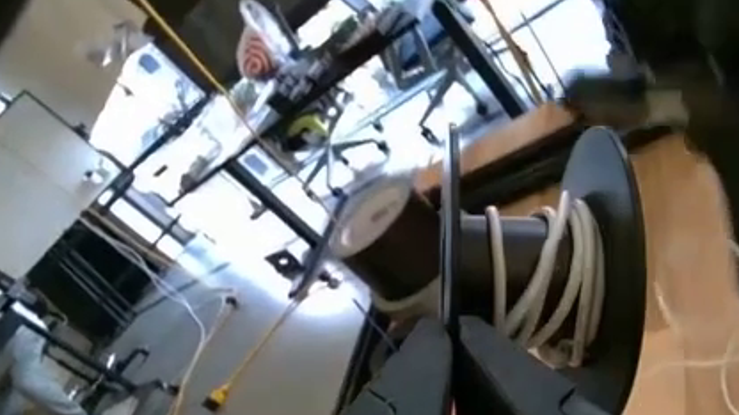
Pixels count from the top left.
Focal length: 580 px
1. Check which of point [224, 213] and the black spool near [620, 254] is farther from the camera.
Point [224, 213]
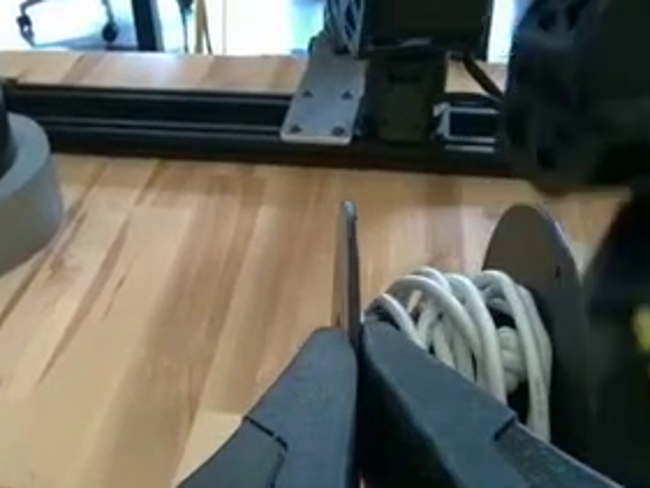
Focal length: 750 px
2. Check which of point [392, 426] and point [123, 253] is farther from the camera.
Point [123, 253]
